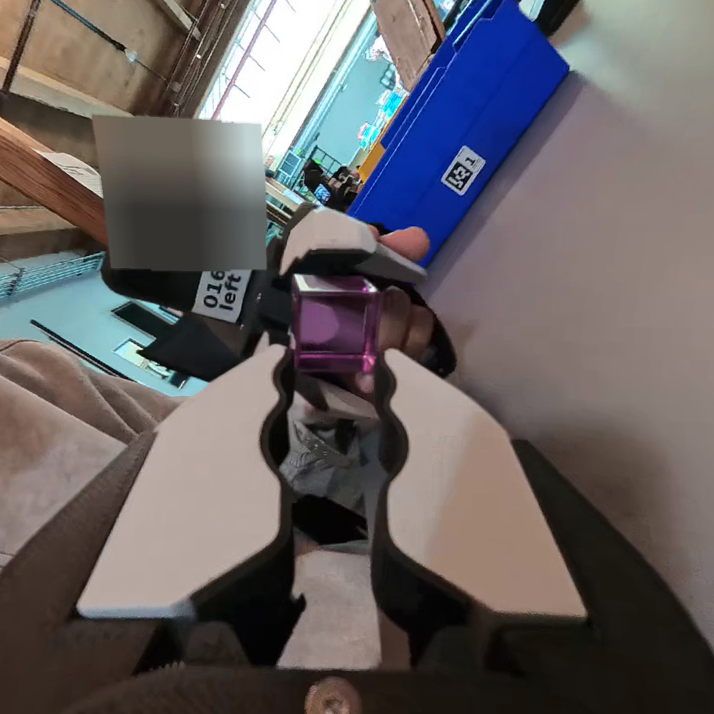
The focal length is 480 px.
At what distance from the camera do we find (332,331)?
0.139 metres

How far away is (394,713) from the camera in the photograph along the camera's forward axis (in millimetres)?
49

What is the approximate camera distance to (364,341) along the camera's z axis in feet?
0.463

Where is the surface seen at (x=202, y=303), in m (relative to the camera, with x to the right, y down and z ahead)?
(-0.094, -0.032, 0.283)

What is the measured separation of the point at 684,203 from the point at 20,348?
0.444 metres

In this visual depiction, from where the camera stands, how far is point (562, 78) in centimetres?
49.7

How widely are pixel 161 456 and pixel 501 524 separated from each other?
6.1cm

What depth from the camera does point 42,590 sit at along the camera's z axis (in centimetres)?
6.2

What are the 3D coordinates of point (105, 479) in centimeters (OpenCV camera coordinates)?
(-4.5, 2.2, 8.1)

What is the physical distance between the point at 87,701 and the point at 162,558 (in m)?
0.021

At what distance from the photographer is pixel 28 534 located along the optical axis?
9.75 inches

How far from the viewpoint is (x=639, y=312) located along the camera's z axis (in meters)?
0.206

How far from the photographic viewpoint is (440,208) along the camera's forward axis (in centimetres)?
53.4

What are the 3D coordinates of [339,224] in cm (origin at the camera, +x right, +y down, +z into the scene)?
(-0.7, -5.0, 18.5)

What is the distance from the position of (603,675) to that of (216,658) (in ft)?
0.155

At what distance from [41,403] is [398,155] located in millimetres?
398

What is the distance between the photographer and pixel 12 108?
3.866m
